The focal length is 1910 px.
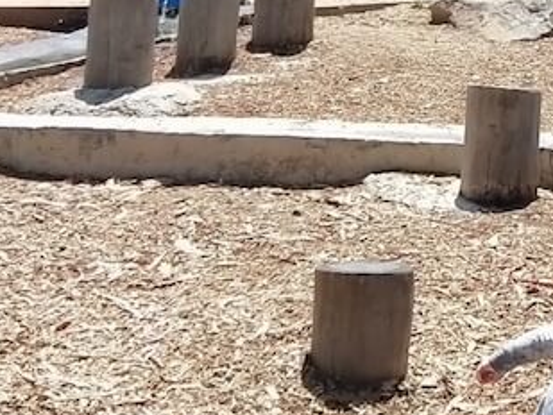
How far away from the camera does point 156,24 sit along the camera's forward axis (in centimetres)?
815

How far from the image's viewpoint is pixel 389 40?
939cm

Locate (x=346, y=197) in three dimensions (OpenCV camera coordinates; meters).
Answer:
(0.23, -0.03, 6.43)

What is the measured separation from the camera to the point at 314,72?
27.6ft

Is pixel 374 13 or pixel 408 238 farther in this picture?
pixel 374 13

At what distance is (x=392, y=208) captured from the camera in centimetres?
631

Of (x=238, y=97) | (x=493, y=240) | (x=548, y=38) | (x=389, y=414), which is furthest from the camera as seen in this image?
(x=548, y=38)

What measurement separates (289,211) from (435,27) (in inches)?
161

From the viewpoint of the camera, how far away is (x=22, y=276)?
222 inches

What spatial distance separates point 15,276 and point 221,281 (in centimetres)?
62

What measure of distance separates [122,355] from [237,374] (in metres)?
0.34

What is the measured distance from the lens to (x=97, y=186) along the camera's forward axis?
661 cm

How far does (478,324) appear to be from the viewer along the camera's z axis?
5334 mm

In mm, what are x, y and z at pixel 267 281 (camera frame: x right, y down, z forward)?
(-26, 217, 5589)

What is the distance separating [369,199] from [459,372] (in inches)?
57.1

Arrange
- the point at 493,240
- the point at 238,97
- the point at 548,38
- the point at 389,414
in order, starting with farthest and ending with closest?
the point at 548,38 > the point at 238,97 > the point at 493,240 > the point at 389,414

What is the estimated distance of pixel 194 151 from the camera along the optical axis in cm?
665

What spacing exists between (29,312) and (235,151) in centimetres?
145

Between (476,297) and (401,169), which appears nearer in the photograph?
(476,297)

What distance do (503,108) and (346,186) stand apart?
2.22ft

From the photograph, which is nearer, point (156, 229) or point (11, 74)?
point (156, 229)

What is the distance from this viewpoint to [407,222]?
614cm

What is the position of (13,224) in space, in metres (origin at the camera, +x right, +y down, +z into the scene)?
(-0.85, 0.05, 6.12)
